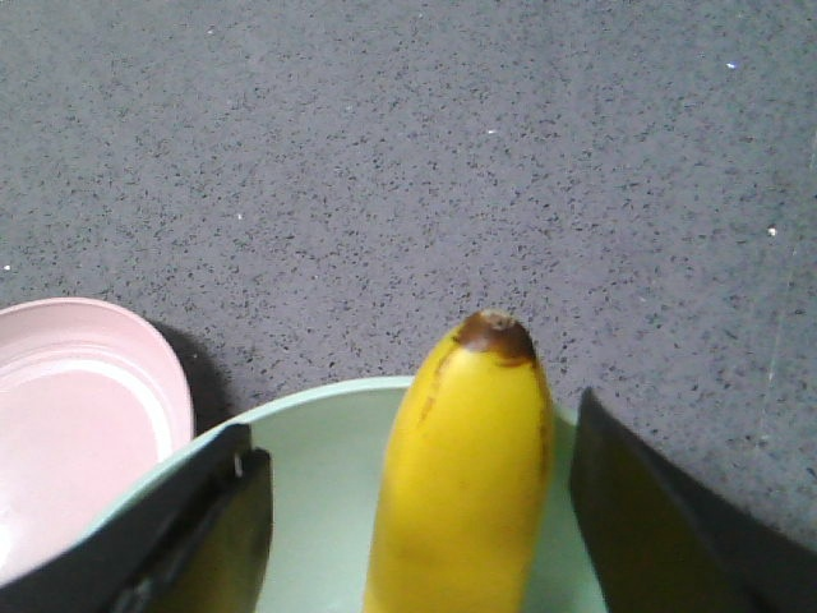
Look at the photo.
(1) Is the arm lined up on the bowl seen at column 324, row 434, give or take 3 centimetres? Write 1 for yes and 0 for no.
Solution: 0
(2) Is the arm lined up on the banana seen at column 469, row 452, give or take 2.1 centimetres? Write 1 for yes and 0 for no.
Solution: 1
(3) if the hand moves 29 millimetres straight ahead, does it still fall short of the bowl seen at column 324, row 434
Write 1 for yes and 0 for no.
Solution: 1
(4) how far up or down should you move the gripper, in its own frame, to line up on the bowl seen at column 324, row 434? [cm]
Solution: down: 3.2 centimetres
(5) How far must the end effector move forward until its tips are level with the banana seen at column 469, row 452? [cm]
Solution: 1.0 centimetres
